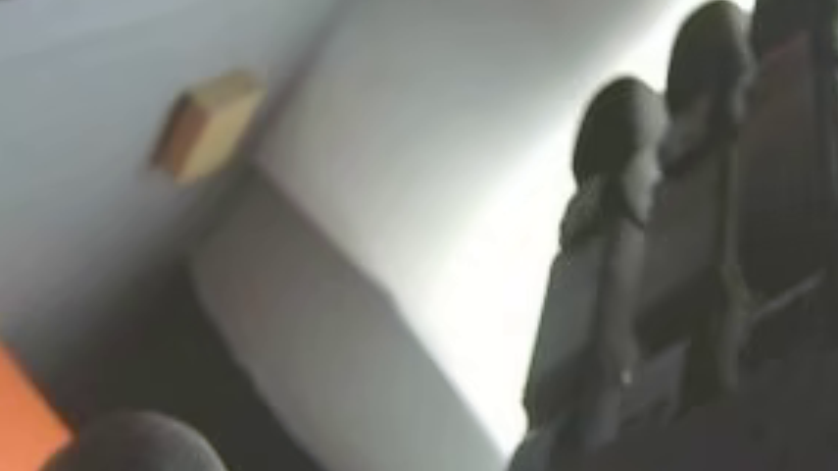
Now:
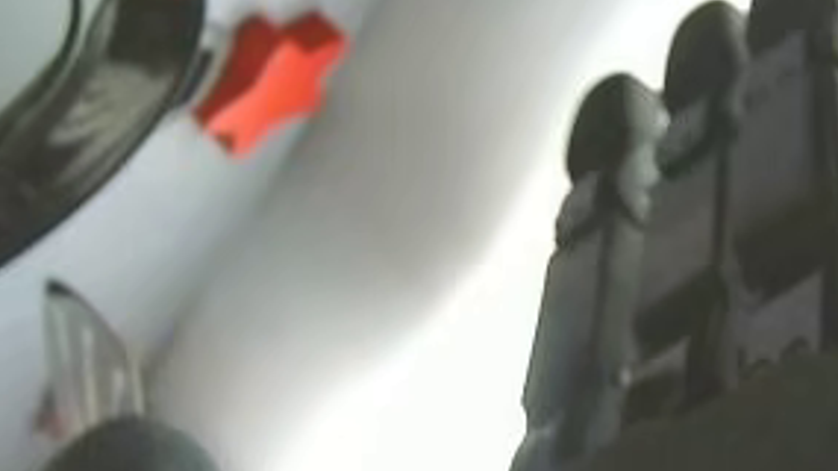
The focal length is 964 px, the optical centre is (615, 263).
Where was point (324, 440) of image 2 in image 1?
[446, 211]
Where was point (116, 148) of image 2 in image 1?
out of view
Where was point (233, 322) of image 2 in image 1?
[360, 74]
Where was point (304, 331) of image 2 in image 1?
[435, 89]
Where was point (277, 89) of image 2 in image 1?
out of view
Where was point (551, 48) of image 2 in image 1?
out of view
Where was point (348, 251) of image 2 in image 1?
out of view
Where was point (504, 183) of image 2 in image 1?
out of view
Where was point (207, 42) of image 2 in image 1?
out of view
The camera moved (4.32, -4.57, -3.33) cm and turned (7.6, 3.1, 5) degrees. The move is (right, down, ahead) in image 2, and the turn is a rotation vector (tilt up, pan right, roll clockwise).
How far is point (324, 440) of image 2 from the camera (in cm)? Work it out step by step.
In image 1: (446, 211)
Lens distortion: small
Without the rotation = (446, 211) rotated by (-7.6, -3.1, -5) degrees = (393, 357)
Disparity in y = 357 − 440 = -83 px
Pixels from centre = 357 − 263 = 94 px
Depth = (focal length × move down − pixels from centre × move ahead) ÷ disparity = (964 × (-4.57) − 94 × (-3.33)) ÷ (-83) = (-4405.48 − (-313.02)) ÷ (-83) = -4092.46 ÷ (-83) = 49.3 cm
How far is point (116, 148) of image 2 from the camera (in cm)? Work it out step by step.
In image 1: out of view, so can't triangulate
Estimated depth ≈ 27.6 cm
